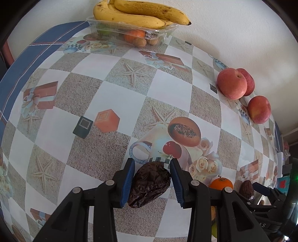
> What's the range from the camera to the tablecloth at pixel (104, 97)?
Approximately 14.1 centimeters.
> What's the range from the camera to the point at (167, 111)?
Approximately 15.8 centimeters.
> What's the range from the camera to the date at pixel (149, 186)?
Approximately 10.1 centimeters.
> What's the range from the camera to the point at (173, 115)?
Approximately 15.8 centimeters.
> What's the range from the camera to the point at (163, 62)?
Approximately 19.1 centimeters.
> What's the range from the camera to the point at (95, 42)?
Approximately 17.7 centimeters.
